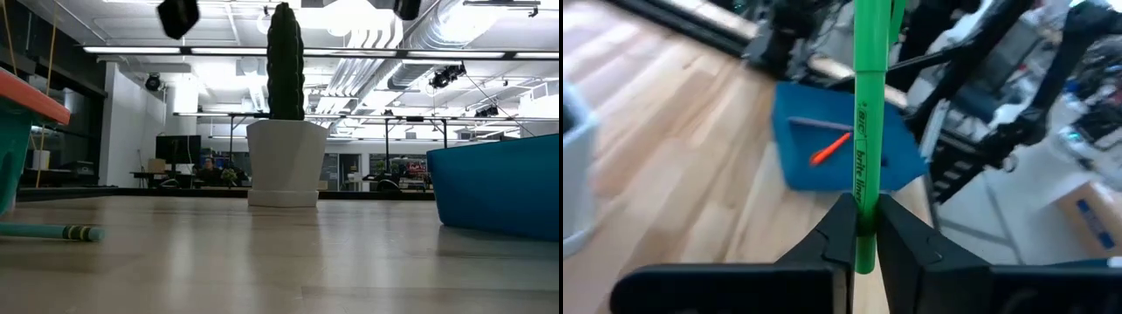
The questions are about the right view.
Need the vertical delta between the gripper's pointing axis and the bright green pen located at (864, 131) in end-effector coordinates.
3 centimetres up
